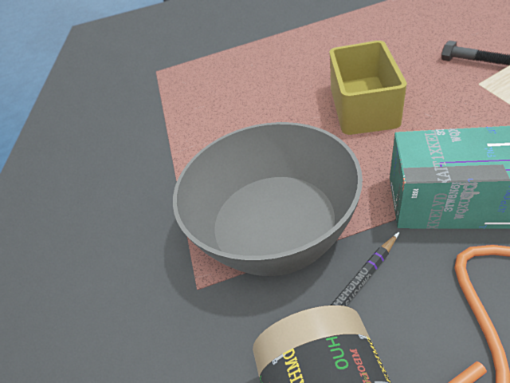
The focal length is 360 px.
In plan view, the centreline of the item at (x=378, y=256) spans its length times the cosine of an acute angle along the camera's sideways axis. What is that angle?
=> 45 deg
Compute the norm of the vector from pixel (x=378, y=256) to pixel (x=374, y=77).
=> 240mm
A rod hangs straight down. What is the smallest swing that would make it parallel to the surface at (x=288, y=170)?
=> 26 deg
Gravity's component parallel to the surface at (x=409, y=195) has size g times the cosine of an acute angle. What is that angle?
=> 0 deg
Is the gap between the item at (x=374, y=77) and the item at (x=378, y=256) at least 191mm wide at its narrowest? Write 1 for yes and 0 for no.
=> 0
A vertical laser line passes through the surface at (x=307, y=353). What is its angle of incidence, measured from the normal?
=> 6 deg
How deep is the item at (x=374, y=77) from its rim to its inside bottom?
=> 40mm
